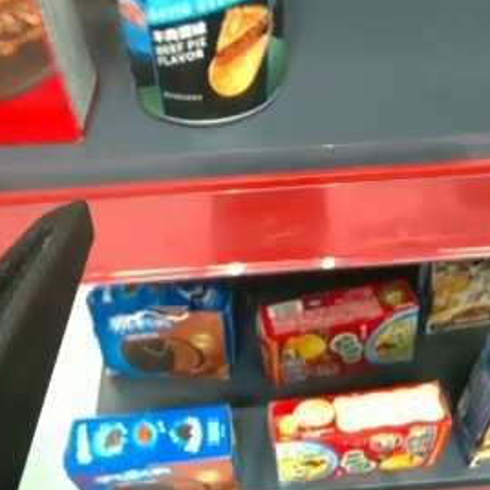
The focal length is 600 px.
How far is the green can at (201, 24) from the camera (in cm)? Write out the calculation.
Real size ≈ 6.1 cm
Endpoints: (121, 24), (282, 24)
Size in the image = 282 - 121 = 161 px
Depth = focal length * real size / size in the image = 600 * 6.1 / 161 = 22.7 cm
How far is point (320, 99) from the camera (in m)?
0.254
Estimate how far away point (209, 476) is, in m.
0.504
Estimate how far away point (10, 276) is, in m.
0.101
